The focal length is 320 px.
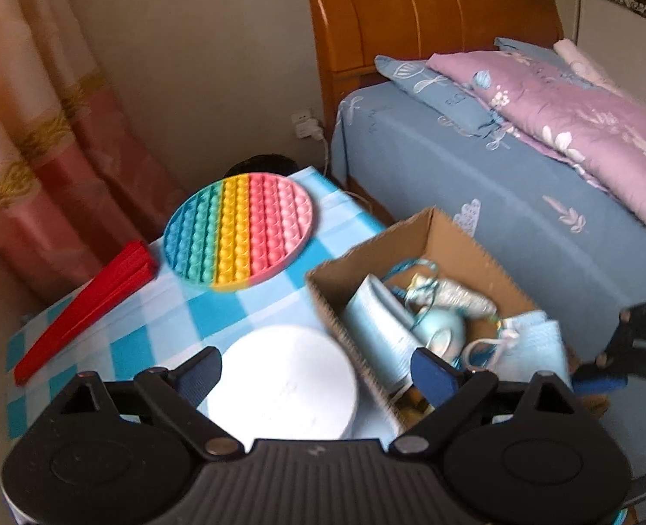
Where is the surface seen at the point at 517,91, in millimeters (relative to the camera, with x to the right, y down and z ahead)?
(498, -442, 630)

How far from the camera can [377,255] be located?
27.7 centimetres

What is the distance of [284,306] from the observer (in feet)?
1.046

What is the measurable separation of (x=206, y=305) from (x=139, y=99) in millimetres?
820

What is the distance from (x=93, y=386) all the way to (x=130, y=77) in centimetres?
99.9

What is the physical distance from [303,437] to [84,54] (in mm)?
922

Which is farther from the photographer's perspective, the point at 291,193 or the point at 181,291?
the point at 291,193

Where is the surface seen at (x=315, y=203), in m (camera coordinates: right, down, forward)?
(-0.009, -0.077, 0.417)

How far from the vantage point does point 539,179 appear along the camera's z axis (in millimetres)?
585

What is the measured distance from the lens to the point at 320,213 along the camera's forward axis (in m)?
0.403

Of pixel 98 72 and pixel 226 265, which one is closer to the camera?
pixel 226 265

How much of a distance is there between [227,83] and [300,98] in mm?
280

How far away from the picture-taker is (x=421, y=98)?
0.821m

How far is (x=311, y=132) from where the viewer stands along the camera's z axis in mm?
1138

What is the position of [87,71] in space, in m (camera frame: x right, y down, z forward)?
(-0.569, -0.475, 0.524)

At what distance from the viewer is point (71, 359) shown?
29.2 centimetres

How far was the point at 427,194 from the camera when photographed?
774mm

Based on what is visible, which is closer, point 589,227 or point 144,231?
point 589,227

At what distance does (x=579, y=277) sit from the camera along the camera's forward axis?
17.86 inches

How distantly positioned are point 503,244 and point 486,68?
48.6cm

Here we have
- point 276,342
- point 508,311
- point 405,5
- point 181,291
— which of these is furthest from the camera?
point 405,5

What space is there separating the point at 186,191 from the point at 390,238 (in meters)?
0.988

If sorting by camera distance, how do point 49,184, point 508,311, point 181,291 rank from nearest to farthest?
point 508,311 → point 181,291 → point 49,184
